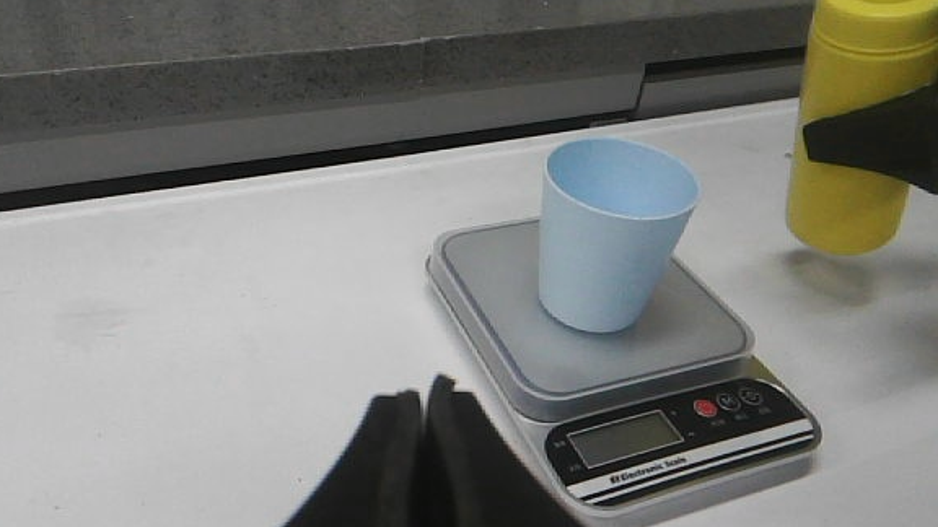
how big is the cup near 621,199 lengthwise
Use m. 0.101 m
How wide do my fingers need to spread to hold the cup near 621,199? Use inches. 2.7 in
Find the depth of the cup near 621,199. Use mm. 429 mm
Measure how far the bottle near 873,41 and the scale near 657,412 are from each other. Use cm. 20.8 cm
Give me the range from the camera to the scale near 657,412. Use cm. 40.1 cm
